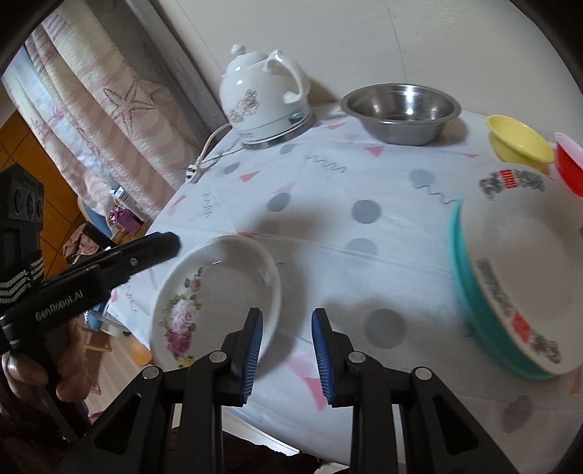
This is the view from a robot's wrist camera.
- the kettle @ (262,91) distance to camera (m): 0.28
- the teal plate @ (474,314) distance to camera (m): 0.11
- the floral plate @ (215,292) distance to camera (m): 0.22
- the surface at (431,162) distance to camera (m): 0.21
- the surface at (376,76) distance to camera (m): 0.30
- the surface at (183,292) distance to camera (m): 0.23
